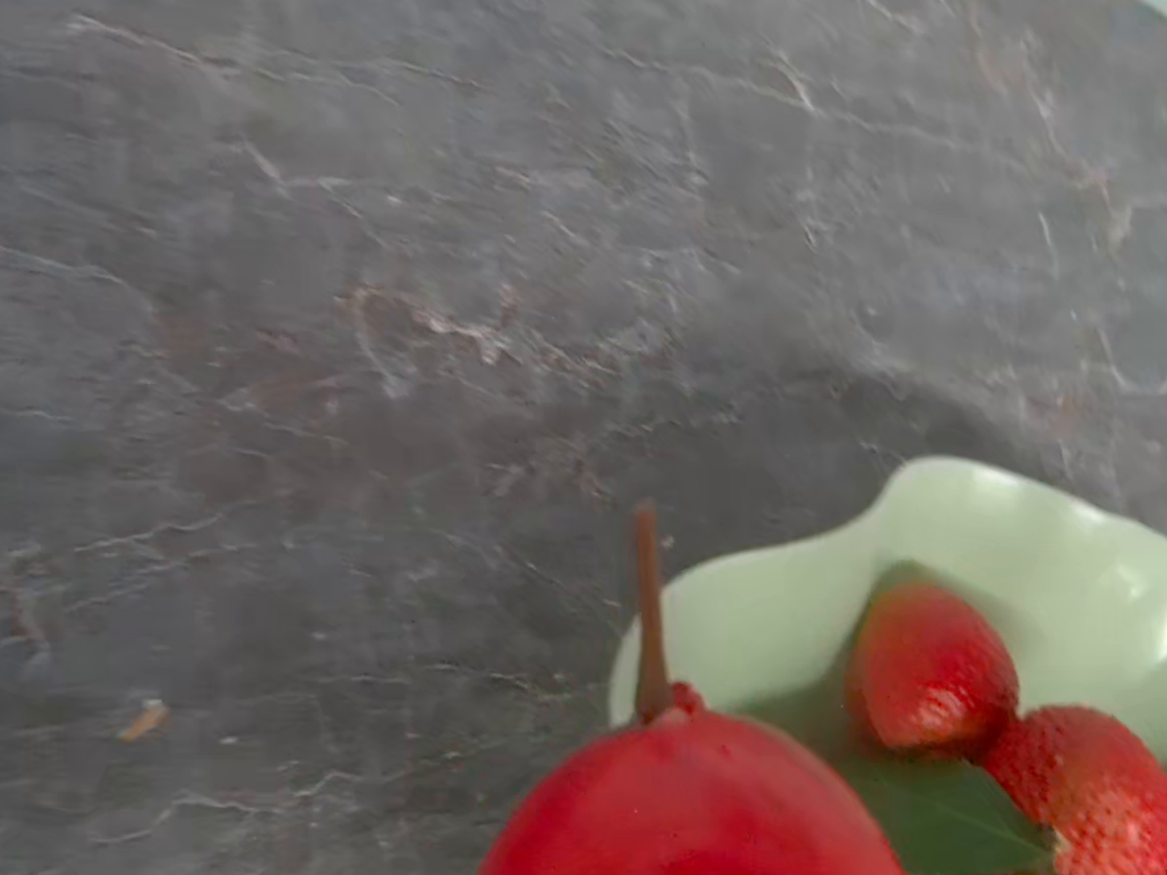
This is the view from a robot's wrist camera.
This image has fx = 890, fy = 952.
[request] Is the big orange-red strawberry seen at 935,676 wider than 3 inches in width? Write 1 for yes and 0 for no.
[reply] 0
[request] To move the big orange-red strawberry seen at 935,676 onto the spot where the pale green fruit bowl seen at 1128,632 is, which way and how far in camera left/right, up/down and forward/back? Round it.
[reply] right: 2 inches, up: 0 inches, forward: 2 inches
